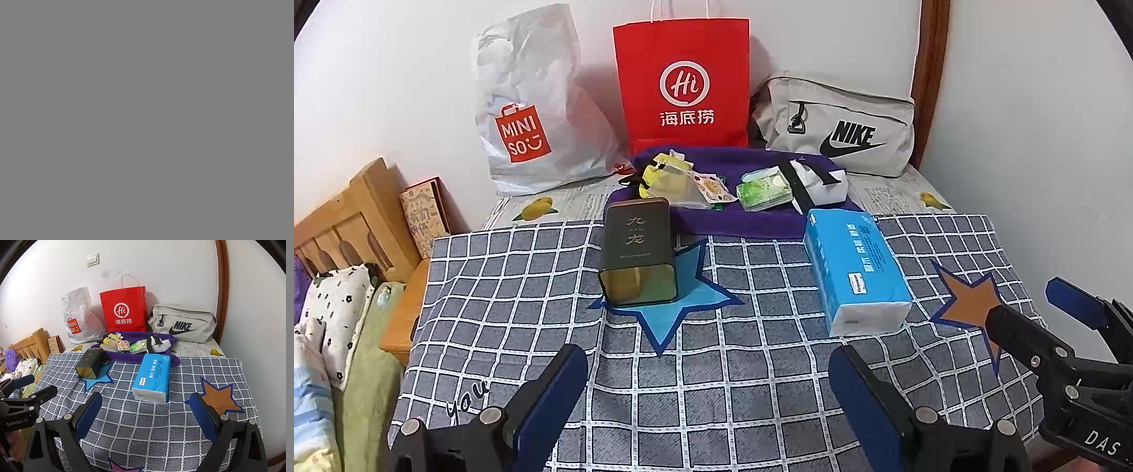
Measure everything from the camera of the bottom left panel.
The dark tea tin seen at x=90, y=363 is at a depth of 367 mm.
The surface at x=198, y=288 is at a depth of 555 mm.
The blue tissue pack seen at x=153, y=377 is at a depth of 298 mm.
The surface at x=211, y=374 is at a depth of 355 mm.
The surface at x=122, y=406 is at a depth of 290 mm.
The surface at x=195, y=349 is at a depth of 494 mm.
